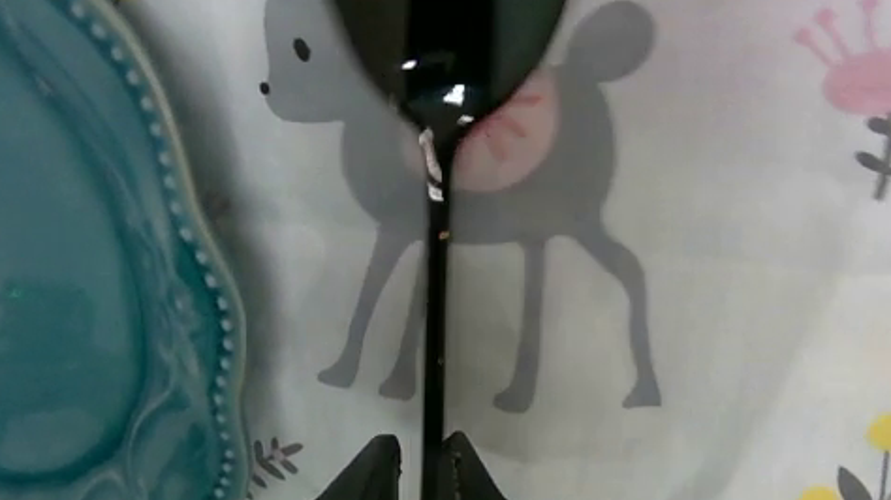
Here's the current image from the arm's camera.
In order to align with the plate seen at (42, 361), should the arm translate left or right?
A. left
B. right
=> A
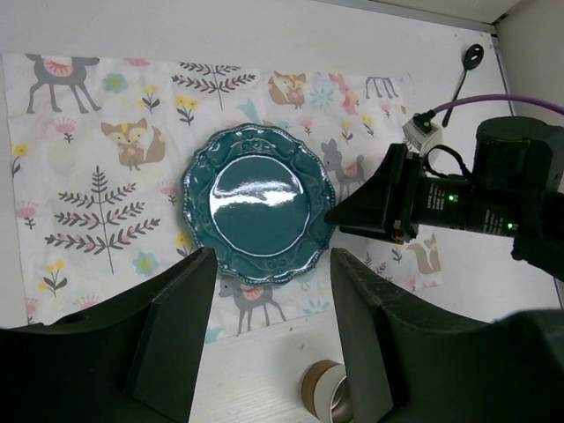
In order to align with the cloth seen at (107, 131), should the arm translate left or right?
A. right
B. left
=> B
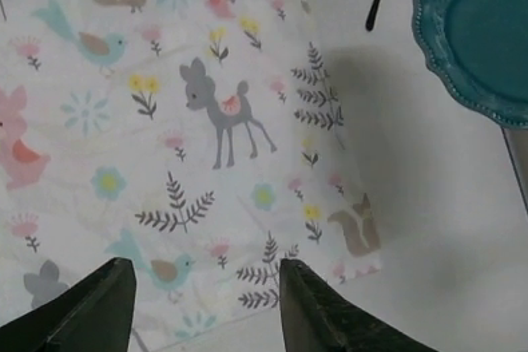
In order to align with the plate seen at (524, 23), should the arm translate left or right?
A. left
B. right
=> B
